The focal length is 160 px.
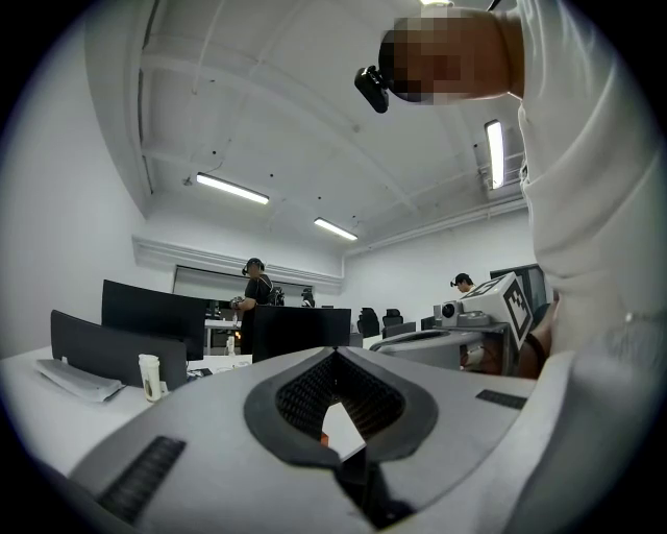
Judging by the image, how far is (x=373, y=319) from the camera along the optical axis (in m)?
2.88

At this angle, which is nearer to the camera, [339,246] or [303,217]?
[303,217]

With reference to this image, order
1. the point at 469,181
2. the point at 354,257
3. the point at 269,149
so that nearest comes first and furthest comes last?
the point at 269,149 → the point at 469,181 → the point at 354,257

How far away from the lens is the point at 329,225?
3260 mm

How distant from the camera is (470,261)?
2.60m

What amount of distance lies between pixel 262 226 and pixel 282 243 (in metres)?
0.68

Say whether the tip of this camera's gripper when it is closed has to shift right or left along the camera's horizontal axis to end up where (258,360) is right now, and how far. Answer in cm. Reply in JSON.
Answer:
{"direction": "left", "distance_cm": 34.6}

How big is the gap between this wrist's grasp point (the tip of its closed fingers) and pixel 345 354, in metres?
0.01

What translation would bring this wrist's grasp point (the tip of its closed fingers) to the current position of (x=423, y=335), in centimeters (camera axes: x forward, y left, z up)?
(5.2, -9.7, -2.6)

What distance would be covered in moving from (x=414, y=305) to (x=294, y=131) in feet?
13.01

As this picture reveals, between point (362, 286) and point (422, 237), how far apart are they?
204.9cm

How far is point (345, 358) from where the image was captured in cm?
9.3

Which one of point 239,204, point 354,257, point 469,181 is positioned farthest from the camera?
point 354,257

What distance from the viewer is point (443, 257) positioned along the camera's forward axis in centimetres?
301.3

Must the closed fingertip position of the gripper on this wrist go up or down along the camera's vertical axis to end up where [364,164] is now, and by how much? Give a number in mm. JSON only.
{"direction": "up", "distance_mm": 1736}

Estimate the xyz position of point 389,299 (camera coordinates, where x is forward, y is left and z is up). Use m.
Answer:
(3.712, -1.359, -0.800)

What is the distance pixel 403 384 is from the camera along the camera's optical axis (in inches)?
2.13

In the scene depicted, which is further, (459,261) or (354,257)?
(354,257)

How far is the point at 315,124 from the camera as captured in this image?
1.64 m

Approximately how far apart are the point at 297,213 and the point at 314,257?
1347 millimetres

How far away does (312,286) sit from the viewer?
4.48m

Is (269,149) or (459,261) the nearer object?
(269,149)

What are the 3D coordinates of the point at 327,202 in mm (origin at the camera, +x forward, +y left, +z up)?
(3415, 143, 1469)

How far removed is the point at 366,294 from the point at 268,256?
9.001 feet

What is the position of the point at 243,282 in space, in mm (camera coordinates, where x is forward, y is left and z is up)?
(3639, 2286, -371)

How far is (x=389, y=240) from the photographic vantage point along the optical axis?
380.4 cm

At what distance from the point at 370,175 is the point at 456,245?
7.602ft
